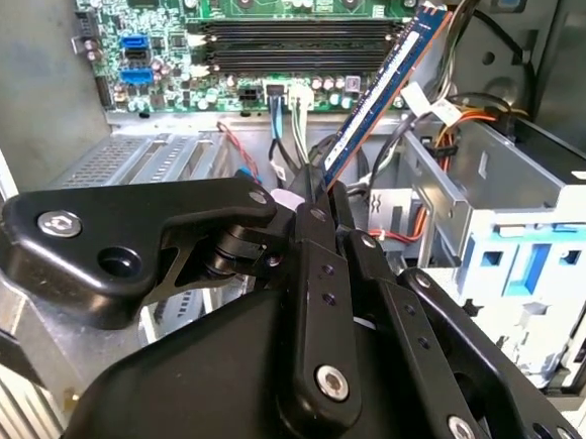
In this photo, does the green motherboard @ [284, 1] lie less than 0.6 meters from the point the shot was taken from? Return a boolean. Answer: True
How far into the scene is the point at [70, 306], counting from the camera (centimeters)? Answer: 6.7 centimeters.
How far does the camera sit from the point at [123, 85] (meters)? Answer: 0.313 meters.
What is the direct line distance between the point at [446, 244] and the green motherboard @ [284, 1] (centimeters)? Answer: 20.4 centimeters.
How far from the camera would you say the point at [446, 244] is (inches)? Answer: 9.6 inches.
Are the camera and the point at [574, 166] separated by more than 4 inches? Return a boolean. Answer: True
